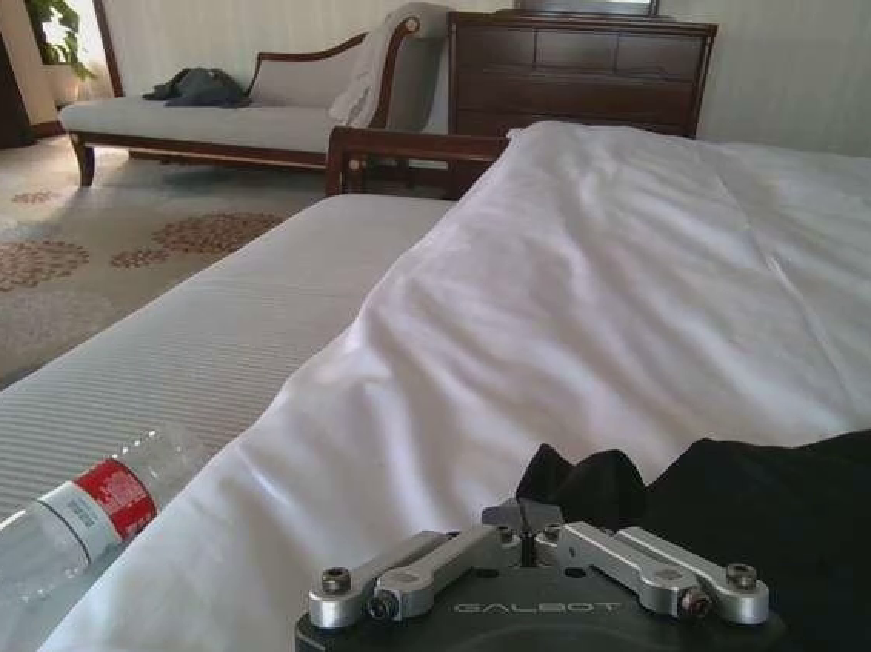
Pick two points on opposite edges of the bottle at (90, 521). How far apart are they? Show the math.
Physical size ≈ 6.0 cm
Edge pixels: (66, 481), (108, 549)
Size in pixels = √((108 − 66)² + (549 − 481)²) = 80 px
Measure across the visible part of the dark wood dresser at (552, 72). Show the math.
Physical size ≈ 114.1 cm
Edge pixels: (449, 72), (705, 74)
Size in pixels = √((705 − 449)² + (74 − 72)²) = 256 px
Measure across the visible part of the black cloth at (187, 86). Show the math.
Physical size ≈ 44.1 cm
Edge pixels: (156, 86), (241, 88)
Size in pixels = √((241 − 156)² + (88 − 86)²) = 85 px
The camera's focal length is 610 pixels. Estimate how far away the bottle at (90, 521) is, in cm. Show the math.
Depth = focal length × physical size ÷ size in pixels = 610 × 6.0 ÷ 80 = 45.8 cm
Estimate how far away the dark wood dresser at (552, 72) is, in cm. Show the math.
Depth = focal length × physical size ÷ size in pixels = 610 × 114.1 ÷ 256 = 271.9 cm
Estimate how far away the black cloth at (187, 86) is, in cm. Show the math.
Depth = focal length × physical size ÷ size in pixels = 610 × 44.1 ÷ 85 = 316.5 cm
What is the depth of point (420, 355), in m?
0.432
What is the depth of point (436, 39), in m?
2.726
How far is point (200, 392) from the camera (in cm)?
68.9
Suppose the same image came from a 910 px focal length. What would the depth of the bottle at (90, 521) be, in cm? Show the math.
Depth = focal length × physical size ÷ size in pixels = 910 × 6.0 ÷ 80 = 68.2 cm
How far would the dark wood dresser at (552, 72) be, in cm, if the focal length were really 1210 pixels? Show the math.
Depth = focal length × physical size ÷ size in pixels = 1210 × 114.1 ÷ 256 = 539.3 cm
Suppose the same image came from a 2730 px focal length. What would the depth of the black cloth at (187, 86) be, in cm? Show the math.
Depth = focal length × physical size ÷ size in pixels = 2730 × 44.1 ÷ 85 = 1416.4 cm
